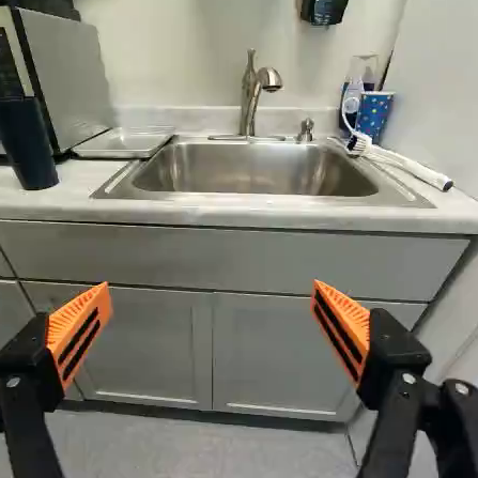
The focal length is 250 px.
(1) Planning a pinch grasp on the dark cup: how wide is it? Tell me briefly.
Solution: Around 7.4 cm, I'd say.
(2) Which of the microwave and the dark cup is at the front, depth-wise? Tell me briefly.
Solution: the dark cup
(3) dist the microwave to the dark cup? Tell me briefly.
Solution: About 27.6 cm.
